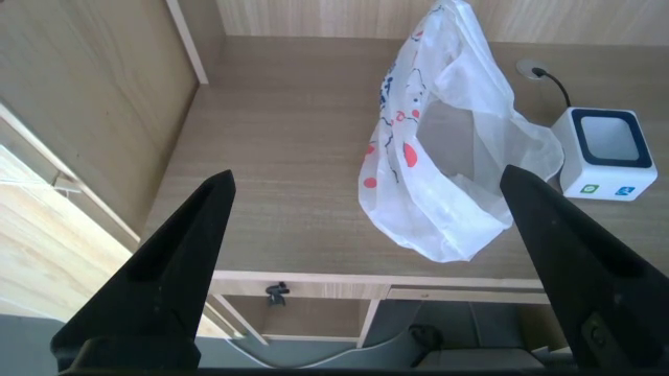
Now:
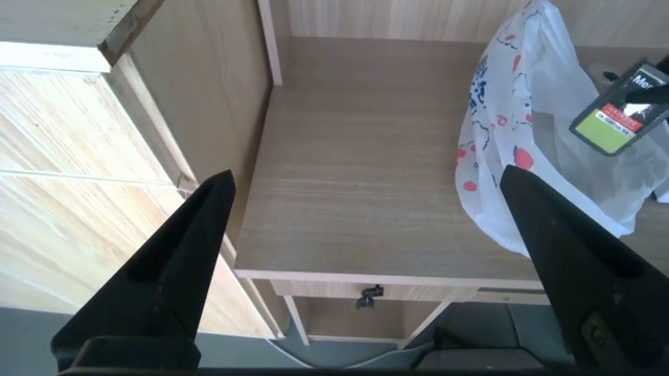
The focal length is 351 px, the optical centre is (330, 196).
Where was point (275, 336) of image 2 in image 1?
[231, 336]
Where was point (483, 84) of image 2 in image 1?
[390, 80]
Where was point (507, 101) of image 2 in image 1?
[403, 97]
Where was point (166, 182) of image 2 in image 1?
[39, 180]
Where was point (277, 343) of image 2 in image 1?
[236, 342]
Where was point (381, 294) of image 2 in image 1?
[286, 291]
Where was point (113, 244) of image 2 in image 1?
[24, 245]
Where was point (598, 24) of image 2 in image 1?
[528, 21]
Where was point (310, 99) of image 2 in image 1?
[234, 98]
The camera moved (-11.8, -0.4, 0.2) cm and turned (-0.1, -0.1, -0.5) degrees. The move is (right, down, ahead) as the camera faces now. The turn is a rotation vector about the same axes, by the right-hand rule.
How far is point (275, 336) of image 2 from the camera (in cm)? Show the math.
Match in image 1: (231, 336)
Lens distortion: small
Without the rotation = (231, 336) rotated by (0.1, 0.1, 0.5) degrees = (231, 334)
Parallax in x = 231 - 275 = -44 px
Pixels from centre = 231 - 330 = -99 px
Depth = (focal length × move right - pixels from centre × move ahead) / parallax = (351 × (-11.8) - (-99) × 0.2) / (-44) = (-4141.8 - (-19.8)) / (-44) = -4122 / (-44) = 93.7 cm
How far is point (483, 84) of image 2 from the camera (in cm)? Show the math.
Match in image 1: (390, 80)
Lens distortion: small
Without the rotation = (390, 80) rotated by (0.1, 0.1, 0.5) degrees = (392, 80)
Parallax in x = 392 - 483 = -91 px
Pixels from centre = 392 - 330 = 62 px
Depth = (focal length × move right - pixels from centre × move ahead) / parallax = (351 × (-11.8) - 62 × 0.2) / (-91) = (-4141.8 - 12.4) / (-91) = -4154.2 / (-91) = 45.7 cm
